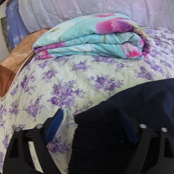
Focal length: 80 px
Q: Tell me the distance between the camera and the pants at x=152, y=107. Use a full sentence.
A: The distance from the camera to the pants at x=152, y=107 is 8.6 centimetres.
Q: Tell me the distance between the camera and the spot at x=51, y=63. Use a full sentence.
A: The distance from the camera to the spot at x=51, y=63 is 24.3 centimetres.
Q: Tell me the distance between the camera and the spot at x=38, y=59. Use a full sentence.
A: The distance from the camera to the spot at x=38, y=59 is 29.3 centimetres.
